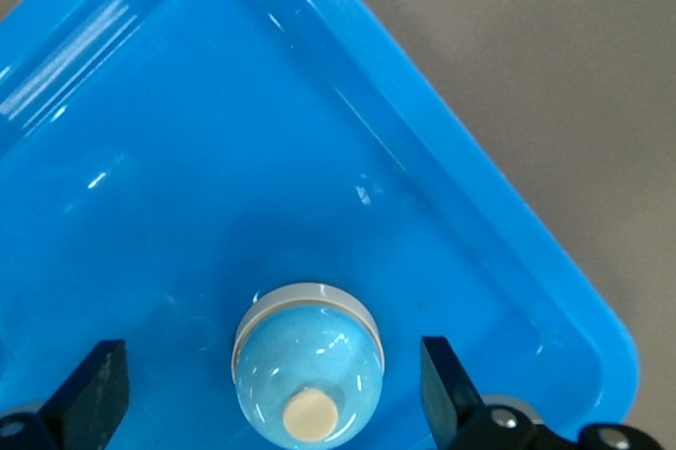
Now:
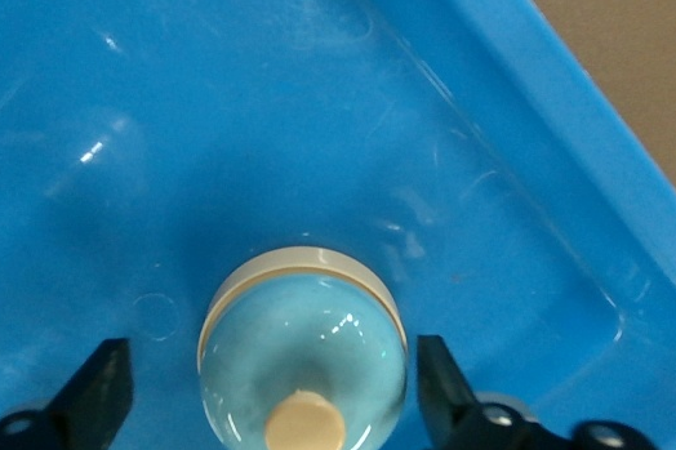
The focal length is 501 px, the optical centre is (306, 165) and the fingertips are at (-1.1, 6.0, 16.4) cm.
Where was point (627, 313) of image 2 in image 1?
[545, 332]
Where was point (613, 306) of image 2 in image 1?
[535, 326]
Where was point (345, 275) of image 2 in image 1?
[338, 305]
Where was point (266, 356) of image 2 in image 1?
[283, 363]
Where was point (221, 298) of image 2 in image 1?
[249, 321]
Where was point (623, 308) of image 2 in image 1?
[542, 328]
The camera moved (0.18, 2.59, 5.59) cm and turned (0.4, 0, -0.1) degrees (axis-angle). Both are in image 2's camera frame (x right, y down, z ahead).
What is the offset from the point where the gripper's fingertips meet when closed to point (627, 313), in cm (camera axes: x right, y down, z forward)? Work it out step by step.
In image 1: (545, 332)
Lens distortion: small
Without the rotation = (545, 332) rotated by (-0.4, 0, 0.1) degrees = (545, 336)
Shift in x = 545 − 627 = -82 px
Pixels from centre = 545 − 306 = 239 px
Depth = (focal length × move right − pixels from centre × move ahead) / shift = (501 × 0.18 − 239 × 5.59) / (-82) = (90.18 − 1336.01) / (-82) = -1245.83 / (-82) = 15.2 cm
Right of the camera ≈ 9.9 cm
Down from the camera ≈ 4.6 cm
Offset = (right, down, depth) − fingertips = (9.9, 4.6, 15.2) − (-1.1, 6.0, 16.4) = (11.0, -1.4, -1.2) cm
Would closing now pinch that exact spot? no
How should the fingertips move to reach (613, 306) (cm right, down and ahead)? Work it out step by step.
In image 1: (535, 326)
Lens distortion: small
Without the rotation = (535, 326) rotated by (-0.4, 0, 0.1) degrees = (535, 330)
Shift in x = 535 − 613 = -78 px
Pixels from centre = 535 − 306 = 229 px
Depth = (focal length × move right − pixels from centre × move ahead) / shift = (501 × 0.18 − 229 × 5.59) / (-78) = (90.18 − 1280.11) / (-78) = -1189.93 / (-78) = 15.3 cm
Right of the camera = (x − centre x) × depth / focal length = (613 − 306) × 15.3 / 501 = 9.4 cm
Down from the camera = (y − centre y) × depth / focal length = (306 − 165) × 15.3 / 501 = 4.3 cm
Offset = (right, down, depth) − fingertips = (9.4, 4.3, 15.3) − (-1.1, 6.0, 16.4) = (10.5, -1.7, -1.1) cm
Would closing now pinch that exact spot? no
